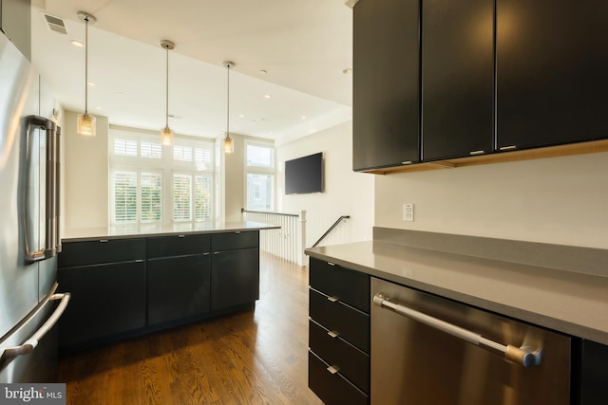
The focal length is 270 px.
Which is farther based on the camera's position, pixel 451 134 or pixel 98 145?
pixel 98 145

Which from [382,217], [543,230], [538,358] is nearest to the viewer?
[538,358]

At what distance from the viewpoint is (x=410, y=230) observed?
5.86 ft

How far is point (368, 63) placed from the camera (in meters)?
1.71

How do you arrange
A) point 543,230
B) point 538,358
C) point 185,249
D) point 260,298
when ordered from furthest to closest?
1. point 260,298
2. point 185,249
3. point 543,230
4. point 538,358

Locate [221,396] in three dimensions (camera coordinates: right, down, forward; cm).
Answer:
(-53, 126, 172)

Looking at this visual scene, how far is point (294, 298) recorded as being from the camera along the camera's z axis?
135 inches

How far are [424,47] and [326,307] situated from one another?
1.51m

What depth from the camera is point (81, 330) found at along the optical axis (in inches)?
84.1

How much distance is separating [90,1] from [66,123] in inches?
194

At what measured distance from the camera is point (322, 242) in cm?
533

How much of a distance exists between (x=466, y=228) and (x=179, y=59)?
3.56 metres

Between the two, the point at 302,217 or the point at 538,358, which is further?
the point at 302,217

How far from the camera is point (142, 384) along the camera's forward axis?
6.01ft

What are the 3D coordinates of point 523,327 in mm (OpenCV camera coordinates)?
(652, 372, 789)

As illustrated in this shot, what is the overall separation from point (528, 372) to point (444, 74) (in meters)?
1.25

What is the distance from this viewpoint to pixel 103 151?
5785 millimetres

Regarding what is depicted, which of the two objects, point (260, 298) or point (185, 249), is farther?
point (260, 298)

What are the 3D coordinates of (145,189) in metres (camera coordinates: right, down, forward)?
(-3.99, -0.34, 6.71)

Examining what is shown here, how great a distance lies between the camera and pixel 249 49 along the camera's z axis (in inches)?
95.0

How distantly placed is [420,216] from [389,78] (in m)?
0.89

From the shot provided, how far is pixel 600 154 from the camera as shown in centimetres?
110

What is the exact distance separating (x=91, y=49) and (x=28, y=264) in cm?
303
